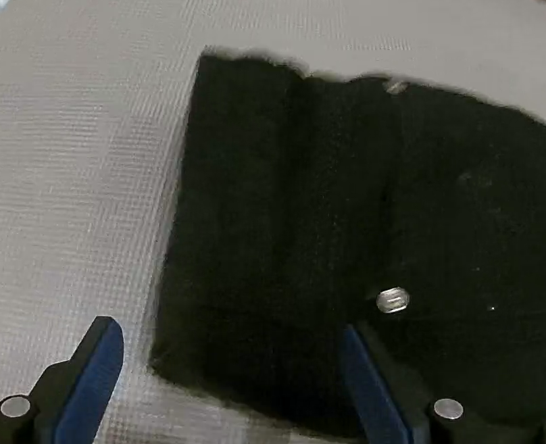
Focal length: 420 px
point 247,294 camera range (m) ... 0.150
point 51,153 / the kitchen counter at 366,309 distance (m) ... not visible
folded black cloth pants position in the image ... 430,231
